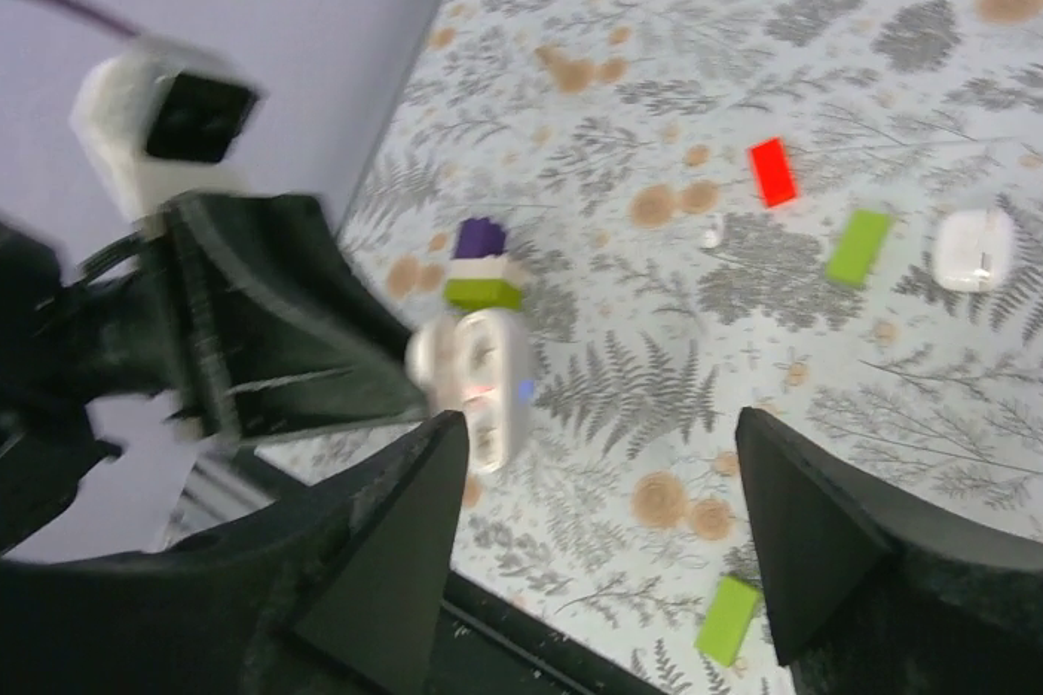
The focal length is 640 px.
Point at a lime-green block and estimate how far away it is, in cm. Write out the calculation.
Pixel: (736, 599)
Opposite edges: (712, 656), (743, 583)
Apparent size = √((743 − 712)² + (656 − 583)²) = 79 px
Physical size ≈ 5.0 cm
Depth = focal length × physical size ÷ apparent size = 640 × 5.0 ÷ 79 = 40.5 cm
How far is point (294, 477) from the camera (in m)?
0.65
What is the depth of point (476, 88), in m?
0.69
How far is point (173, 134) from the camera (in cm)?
24.7
